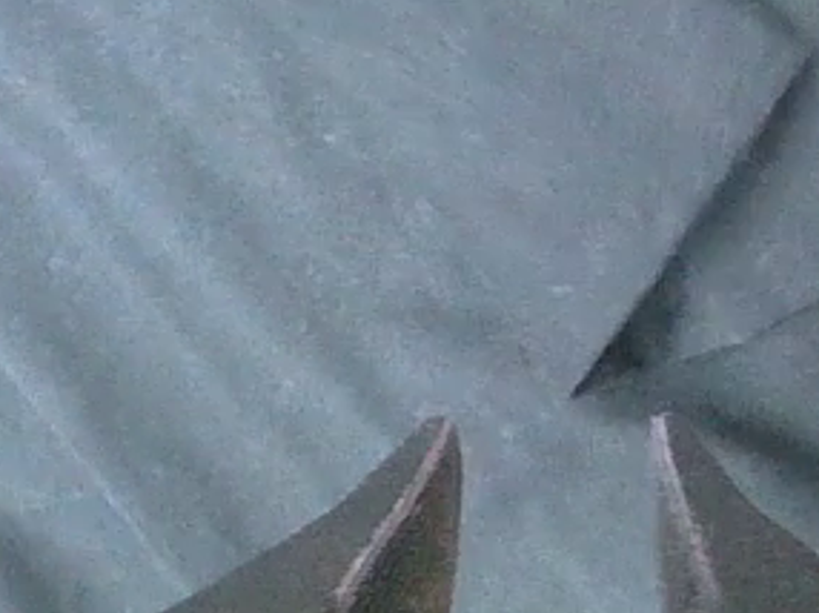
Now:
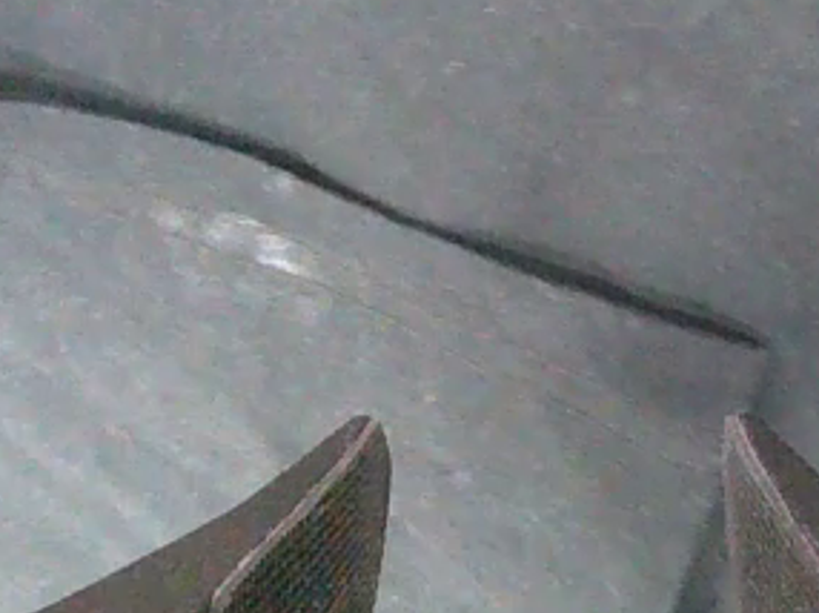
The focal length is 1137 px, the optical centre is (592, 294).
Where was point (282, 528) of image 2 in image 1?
on the gripper
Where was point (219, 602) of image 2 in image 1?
on the gripper
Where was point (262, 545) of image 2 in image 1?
on the gripper
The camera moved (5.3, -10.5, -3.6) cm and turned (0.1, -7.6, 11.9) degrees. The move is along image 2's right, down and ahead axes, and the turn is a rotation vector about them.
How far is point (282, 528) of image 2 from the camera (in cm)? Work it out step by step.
Match in image 1: it moves with the camera, so can't triangulate
Depth ~ 10.5 cm
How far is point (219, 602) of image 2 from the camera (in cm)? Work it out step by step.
Match in image 1: it moves with the camera, so can't triangulate
Depth ~ 8.8 cm
